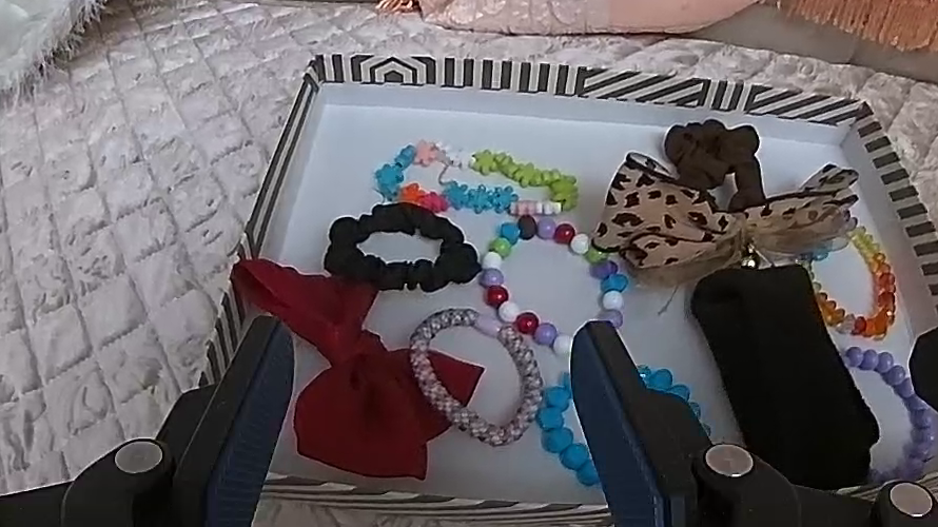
If the arm picks up the red bow @ <354, 376> and sets it down on the brown scrunchie @ <709, 144>, is its sideways motion in the image leftward?
=> no
Between the brown scrunchie @ <709, 144> and the red bow @ <354, 376>, which has the smaller pixel column number, counting from the image's left edge: the red bow @ <354, 376> or the brown scrunchie @ <709, 144>?
=> the red bow
In a top-to-bottom list of what's in the photo, would the red bow @ <354, 376> be placed after the leopard-print bow @ <660, 218>?
=> yes
Suppose the image is mirrored top-to-bottom; is the black scrunchie @ <343, 249> then positioned lower in it than the red bow @ <354, 376>?
=> yes
